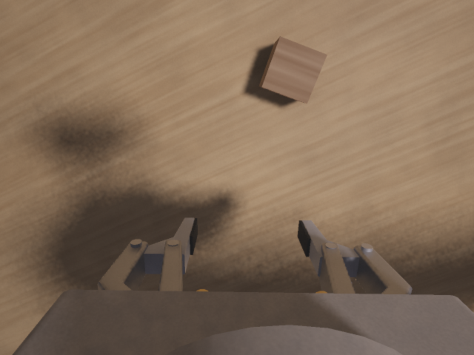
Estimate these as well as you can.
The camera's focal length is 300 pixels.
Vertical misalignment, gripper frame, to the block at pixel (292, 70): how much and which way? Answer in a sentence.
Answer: Moving 8.0 cm up aligns it.
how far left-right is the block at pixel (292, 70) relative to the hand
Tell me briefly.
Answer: About 3.4 cm right, I think.
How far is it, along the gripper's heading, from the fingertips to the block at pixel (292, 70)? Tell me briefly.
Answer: Approximately 8.1 cm.
